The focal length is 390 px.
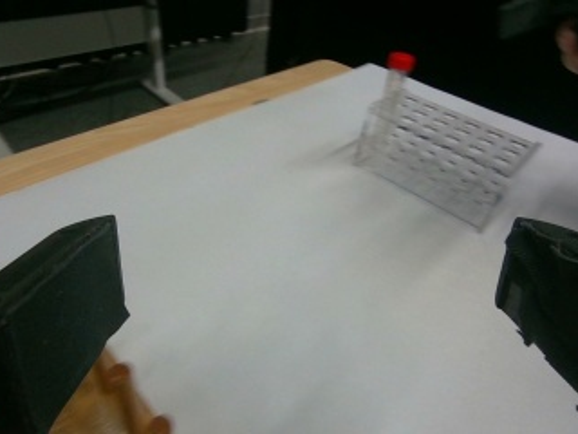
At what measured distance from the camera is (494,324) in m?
0.308

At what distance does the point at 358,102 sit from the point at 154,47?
4.659 feet

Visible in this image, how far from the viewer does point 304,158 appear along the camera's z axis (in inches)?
18.06

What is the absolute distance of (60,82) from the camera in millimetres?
1864

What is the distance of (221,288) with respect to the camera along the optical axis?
303 mm

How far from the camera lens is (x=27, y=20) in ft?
4.522

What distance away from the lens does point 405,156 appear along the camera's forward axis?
0.417m

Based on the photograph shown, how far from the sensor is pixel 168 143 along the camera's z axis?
44.7cm

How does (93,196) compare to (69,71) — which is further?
(69,71)

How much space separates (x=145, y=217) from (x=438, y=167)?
11.29 inches

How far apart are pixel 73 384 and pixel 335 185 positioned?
0.371 metres

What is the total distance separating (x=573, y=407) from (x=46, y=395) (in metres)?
0.317

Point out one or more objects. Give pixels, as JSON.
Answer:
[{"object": "clear rack", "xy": [450, 158]}]

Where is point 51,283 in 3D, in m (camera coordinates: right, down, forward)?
(-0.040, 0.011, 0.065)

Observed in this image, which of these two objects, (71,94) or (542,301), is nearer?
(542,301)

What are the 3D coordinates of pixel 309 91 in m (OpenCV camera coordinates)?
(0.031, -0.191, 0.600)

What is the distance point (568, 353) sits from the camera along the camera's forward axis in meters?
0.073

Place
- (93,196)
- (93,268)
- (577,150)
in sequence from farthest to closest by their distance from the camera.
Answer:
1. (577,150)
2. (93,196)
3. (93,268)
